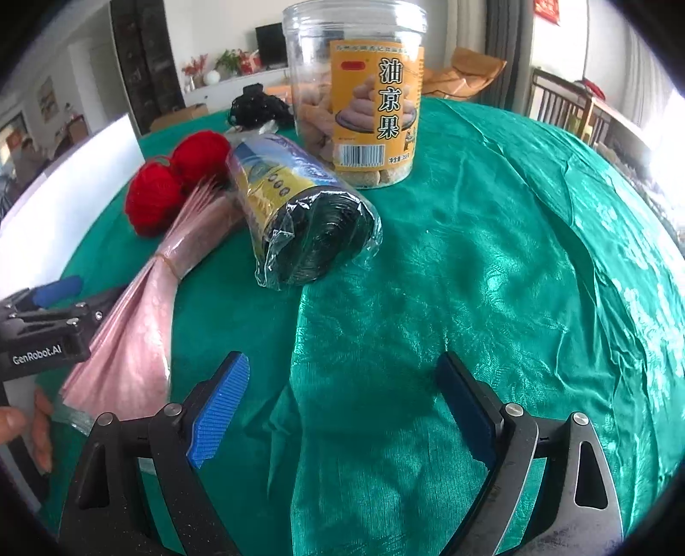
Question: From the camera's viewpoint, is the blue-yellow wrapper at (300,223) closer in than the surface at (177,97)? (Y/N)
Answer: Y

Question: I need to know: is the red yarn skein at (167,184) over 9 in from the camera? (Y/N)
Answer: N

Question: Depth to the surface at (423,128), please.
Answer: The surface at (423,128) sits about 0.284 m away.

